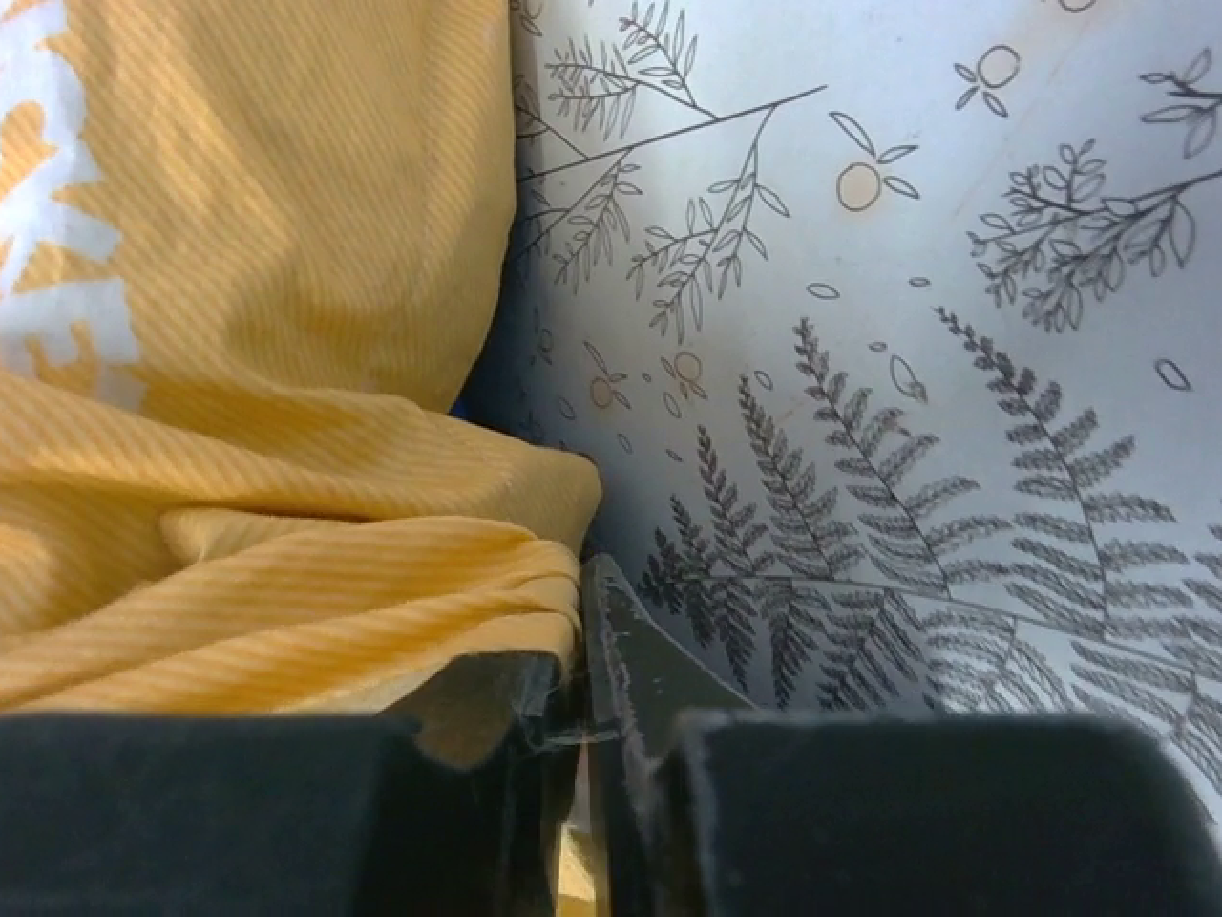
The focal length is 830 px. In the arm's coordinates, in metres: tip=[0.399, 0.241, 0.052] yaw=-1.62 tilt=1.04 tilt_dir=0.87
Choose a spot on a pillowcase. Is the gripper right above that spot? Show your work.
Pillowcase: at (147, 478)
Where the gripper would land: (578, 569)
Gap right in the picture ≈ -0.032 m
Gap up in the picture ≈ 0.022 m
Picture right, in the arm's axes = (cos(yaw), sin(yaw)) = (cos(-1.62), sin(-1.62)) = (-0.049, -0.999)
Picture up, in the arm's axes = (-sin(yaw), cos(yaw)) = (0.999, -0.049)
Move = gap right × picture right + gap up × picture up = -0.032 × (-0.049, -0.999) + 0.022 × (0.999, -0.049) = (0.024, 0.031) m
New position = tip + move = (0.399, 0.241) + (0.024, 0.031) = (0.423, 0.272) m
Length of the move = √(0.024² + 0.031²) = 0.039 m
Lined up (within 0.02 m)? 0.039 ≥ 0.02, so no
